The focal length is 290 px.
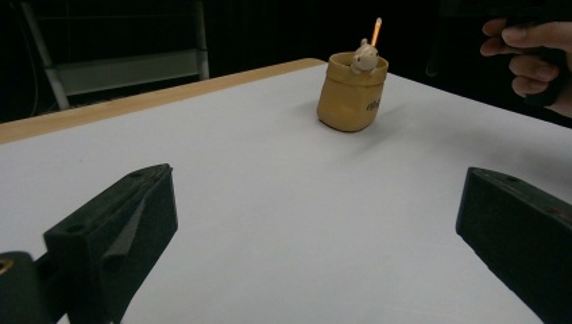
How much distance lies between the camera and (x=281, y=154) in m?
0.316

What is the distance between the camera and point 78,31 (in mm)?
1331

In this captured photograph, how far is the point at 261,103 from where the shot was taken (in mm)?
423

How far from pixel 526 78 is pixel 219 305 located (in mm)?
353

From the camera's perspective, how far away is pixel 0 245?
198 mm

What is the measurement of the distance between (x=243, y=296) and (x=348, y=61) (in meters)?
0.318

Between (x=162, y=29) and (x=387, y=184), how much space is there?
1.650 metres

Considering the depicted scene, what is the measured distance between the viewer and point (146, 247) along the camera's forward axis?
70 mm

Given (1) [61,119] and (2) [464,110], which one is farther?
(2) [464,110]

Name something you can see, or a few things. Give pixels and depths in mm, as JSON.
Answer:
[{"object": "tan cup", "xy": [351, 95], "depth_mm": 339}]

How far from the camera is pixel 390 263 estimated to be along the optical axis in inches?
8.30

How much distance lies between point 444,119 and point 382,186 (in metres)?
0.214

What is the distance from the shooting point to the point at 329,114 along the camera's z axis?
0.359 metres

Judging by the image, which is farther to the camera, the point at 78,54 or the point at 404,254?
the point at 78,54

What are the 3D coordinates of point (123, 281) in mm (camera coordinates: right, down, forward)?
(-35, 25, 62)

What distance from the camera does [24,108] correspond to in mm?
1341

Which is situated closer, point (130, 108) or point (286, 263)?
point (286, 263)

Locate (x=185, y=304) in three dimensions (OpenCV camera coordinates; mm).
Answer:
(-61, 85, 175)
